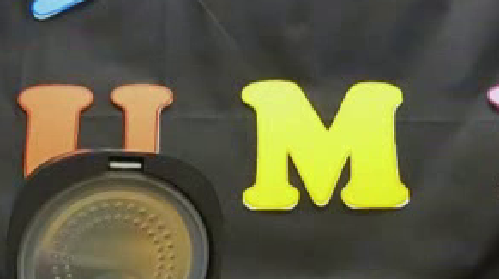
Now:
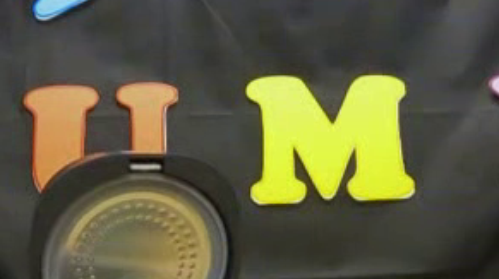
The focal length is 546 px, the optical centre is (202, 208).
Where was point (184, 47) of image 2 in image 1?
[180, 49]
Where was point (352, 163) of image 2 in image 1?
[346, 170]
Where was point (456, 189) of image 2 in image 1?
[452, 199]
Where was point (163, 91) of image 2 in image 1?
[158, 93]
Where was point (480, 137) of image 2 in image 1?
[477, 147]
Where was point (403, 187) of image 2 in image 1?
[398, 196]
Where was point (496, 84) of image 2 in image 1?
[494, 94]
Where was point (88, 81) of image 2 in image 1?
[83, 81]
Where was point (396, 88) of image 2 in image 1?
[394, 95]
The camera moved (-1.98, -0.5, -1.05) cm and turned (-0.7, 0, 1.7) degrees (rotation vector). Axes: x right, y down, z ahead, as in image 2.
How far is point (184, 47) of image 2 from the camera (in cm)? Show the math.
In image 1: (180, 49)
Lens distortion: too large to triangulate
Depth ≈ 111.9 cm
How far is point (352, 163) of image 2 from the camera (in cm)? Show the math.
In image 1: (346, 170)
Lens distortion: too large to triangulate
Depth ≈ 110.4 cm
